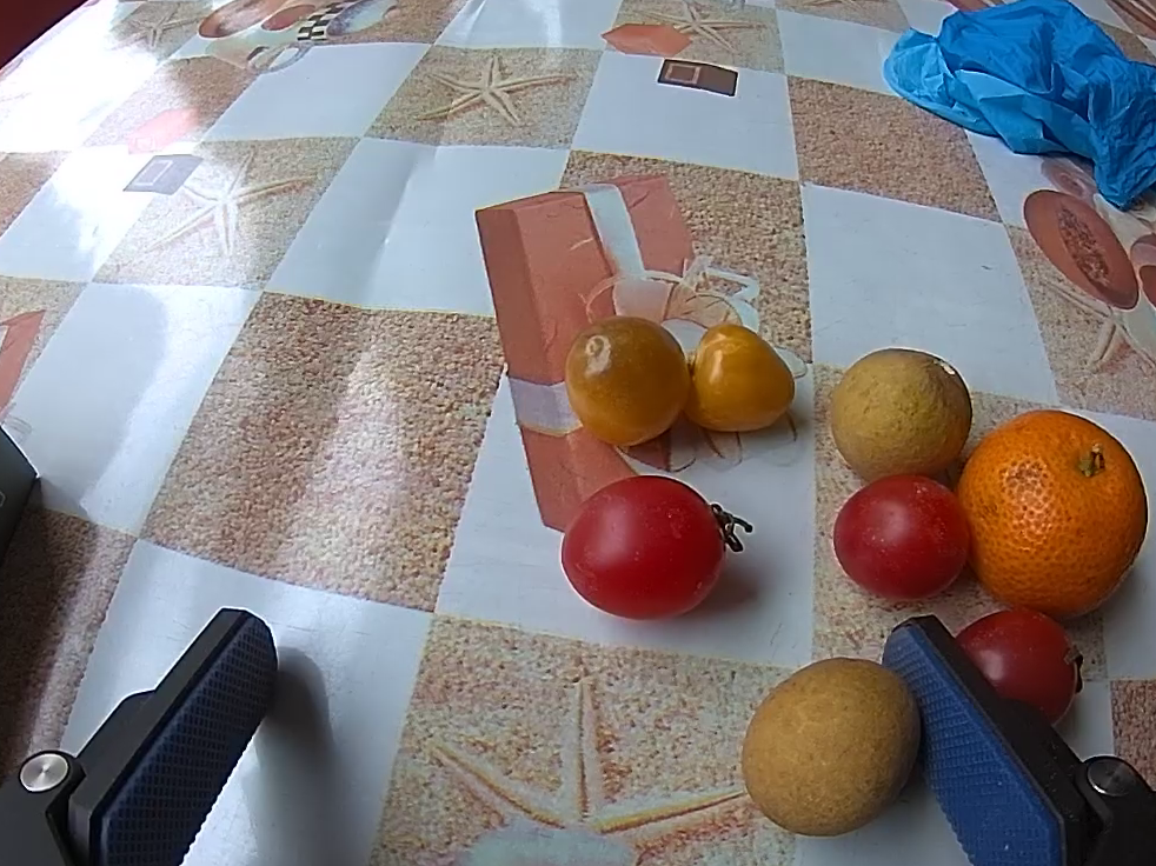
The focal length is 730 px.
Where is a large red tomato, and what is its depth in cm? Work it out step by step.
Position in the image: (643, 550)
Opposite edges: (583, 507), (709, 591)
Span in pixels = √((709 − 583)² + (591 − 507)²) = 151 px
Physical span ≈ 2.3 cm
Depth = focal length × physical span ÷ span in pixels = 730 × 2.3 ÷ 151 = 11.1 cm
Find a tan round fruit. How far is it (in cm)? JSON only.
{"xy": [834, 740], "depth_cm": 8.7}
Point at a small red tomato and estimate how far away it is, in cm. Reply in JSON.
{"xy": [898, 533], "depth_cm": 10.8}
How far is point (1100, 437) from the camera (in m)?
0.105
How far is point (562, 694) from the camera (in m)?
0.111
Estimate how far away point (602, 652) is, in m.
0.115
